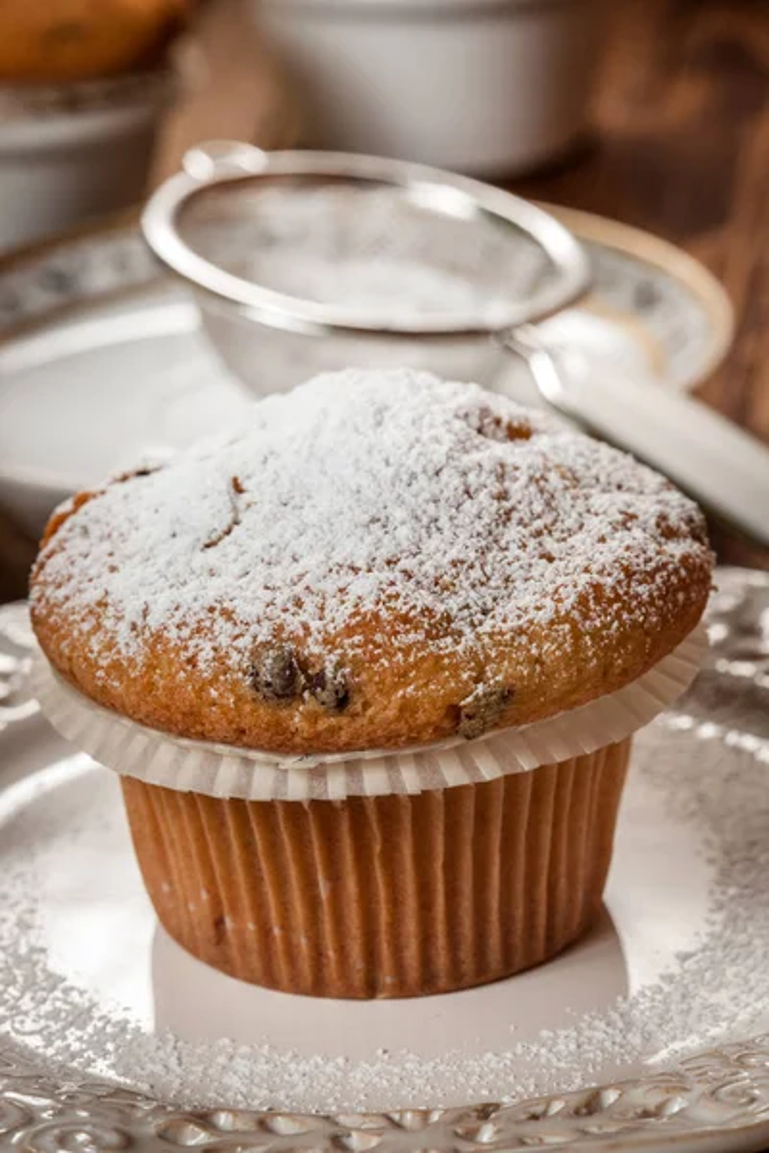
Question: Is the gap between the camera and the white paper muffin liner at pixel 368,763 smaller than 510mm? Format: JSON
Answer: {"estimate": true}

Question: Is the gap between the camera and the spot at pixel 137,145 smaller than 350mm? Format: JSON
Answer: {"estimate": false}

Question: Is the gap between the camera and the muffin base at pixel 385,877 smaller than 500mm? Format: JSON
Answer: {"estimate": true}

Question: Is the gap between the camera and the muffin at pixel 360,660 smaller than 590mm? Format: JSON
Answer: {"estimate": true}

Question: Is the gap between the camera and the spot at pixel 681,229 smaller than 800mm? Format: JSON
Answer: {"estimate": true}

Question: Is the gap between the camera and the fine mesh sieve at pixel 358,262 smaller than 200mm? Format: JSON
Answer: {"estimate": false}

